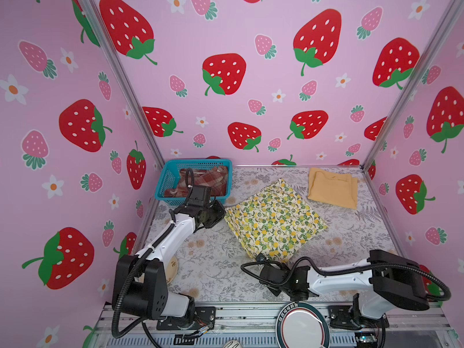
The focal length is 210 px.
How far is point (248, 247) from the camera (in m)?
0.892
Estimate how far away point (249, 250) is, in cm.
87.9
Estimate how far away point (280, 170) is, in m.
1.234
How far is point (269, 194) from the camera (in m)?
1.094
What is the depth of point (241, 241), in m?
0.866
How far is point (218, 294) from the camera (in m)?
0.808
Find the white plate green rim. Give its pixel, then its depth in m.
(299, 318), 0.747 m
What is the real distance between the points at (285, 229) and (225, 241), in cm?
27.8
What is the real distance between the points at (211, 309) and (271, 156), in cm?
80.9
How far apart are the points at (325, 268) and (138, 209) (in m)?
0.880
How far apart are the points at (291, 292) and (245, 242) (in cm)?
32.9
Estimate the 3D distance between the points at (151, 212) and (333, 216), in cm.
92.6
